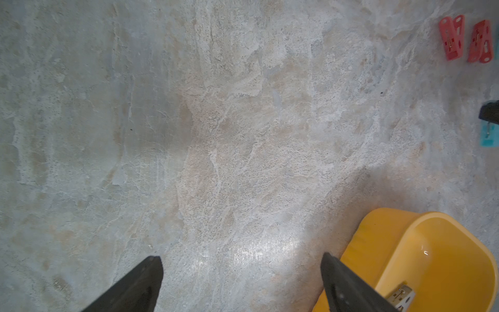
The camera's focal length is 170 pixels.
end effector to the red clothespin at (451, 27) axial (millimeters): 240
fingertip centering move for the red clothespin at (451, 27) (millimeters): 295 to the right, 134 up
